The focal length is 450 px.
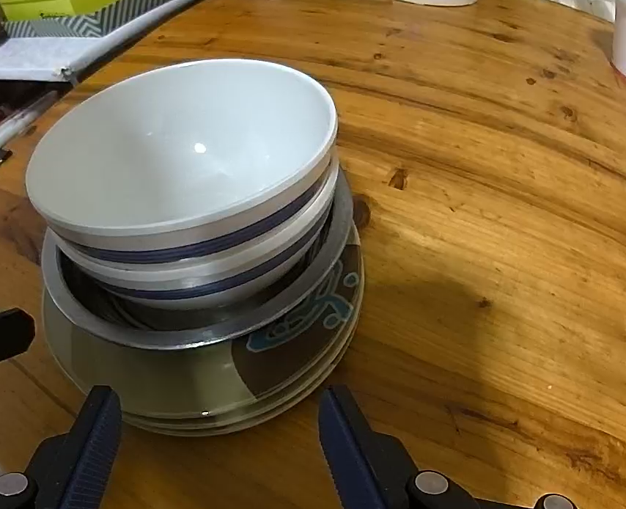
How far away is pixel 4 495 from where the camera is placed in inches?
2.30

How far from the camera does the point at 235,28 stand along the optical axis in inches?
17.47

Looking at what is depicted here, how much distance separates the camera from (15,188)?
29.7 cm

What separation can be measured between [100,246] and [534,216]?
0.778 ft

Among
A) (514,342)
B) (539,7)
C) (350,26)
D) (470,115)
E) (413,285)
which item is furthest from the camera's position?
(539,7)

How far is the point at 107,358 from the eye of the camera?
0.17 meters

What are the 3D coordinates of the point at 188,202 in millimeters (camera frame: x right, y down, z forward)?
(-53, -23, 189)

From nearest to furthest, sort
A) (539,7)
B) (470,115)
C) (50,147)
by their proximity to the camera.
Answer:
(50,147) → (470,115) → (539,7)

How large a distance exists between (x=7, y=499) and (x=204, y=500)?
0.379 ft

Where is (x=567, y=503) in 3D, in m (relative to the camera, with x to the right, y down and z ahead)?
(0.055, 0.048, 0.071)

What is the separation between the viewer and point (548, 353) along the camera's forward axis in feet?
0.64

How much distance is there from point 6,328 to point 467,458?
0.20 metres

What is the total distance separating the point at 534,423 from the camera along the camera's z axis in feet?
0.57

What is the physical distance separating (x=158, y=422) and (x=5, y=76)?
596 millimetres

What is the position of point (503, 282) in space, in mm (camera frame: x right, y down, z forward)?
(101, 13, 222)

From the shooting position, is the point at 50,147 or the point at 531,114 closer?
the point at 50,147

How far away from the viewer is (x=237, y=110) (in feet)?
0.61

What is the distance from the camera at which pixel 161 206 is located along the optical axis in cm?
18.3

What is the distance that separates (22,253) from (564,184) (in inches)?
14.28

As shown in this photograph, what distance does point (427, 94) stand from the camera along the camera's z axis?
336 millimetres

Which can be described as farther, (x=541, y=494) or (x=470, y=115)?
(x=470, y=115)

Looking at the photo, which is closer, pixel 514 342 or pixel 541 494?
pixel 541 494

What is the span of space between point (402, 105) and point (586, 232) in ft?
0.53
